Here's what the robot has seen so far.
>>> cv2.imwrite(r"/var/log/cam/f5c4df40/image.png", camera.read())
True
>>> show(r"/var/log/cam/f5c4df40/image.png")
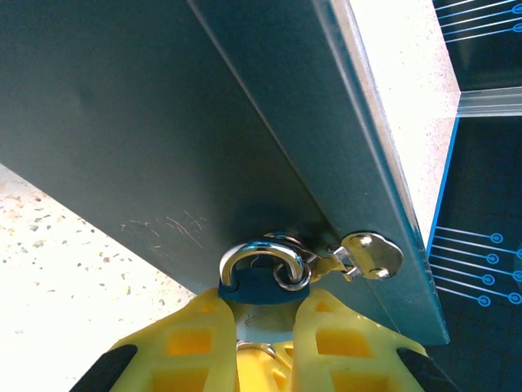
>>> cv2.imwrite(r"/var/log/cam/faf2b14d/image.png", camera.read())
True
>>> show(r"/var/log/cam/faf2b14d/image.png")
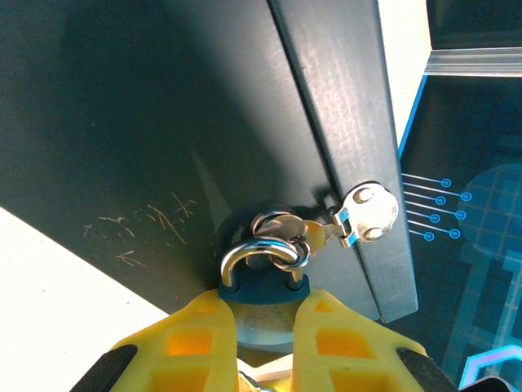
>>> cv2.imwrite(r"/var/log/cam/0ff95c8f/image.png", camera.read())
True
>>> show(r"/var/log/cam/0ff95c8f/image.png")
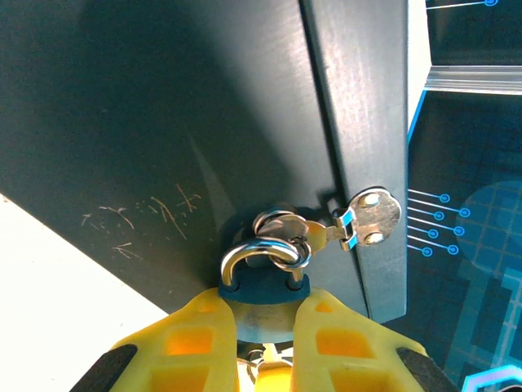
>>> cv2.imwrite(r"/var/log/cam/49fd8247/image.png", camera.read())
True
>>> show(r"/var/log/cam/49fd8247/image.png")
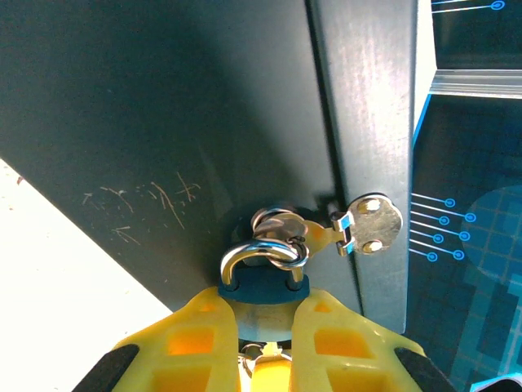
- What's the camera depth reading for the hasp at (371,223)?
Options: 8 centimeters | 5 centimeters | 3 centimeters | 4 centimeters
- 8 centimeters
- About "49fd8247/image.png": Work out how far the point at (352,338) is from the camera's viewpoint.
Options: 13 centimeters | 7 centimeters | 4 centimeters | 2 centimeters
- 7 centimeters
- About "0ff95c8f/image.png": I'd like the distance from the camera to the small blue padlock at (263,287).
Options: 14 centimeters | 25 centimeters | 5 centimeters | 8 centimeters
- 8 centimeters
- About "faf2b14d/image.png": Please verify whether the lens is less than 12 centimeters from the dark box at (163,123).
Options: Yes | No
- Yes
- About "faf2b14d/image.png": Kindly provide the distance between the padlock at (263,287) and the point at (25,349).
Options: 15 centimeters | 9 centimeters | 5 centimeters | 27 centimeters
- 15 centimeters
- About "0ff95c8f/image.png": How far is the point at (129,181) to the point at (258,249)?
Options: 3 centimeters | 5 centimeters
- 3 centimeters
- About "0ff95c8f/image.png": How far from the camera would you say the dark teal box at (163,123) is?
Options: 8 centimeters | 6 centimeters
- 6 centimeters
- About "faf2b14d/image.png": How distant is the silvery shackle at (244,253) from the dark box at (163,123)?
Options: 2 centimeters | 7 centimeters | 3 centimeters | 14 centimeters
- 3 centimeters
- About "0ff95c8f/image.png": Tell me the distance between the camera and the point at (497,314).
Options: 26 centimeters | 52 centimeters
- 52 centimeters
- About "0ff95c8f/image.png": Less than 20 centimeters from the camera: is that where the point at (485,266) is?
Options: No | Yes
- No
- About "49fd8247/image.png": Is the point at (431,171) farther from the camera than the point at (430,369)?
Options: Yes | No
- Yes
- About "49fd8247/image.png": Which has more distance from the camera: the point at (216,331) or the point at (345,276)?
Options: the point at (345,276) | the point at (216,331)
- the point at (345,276)
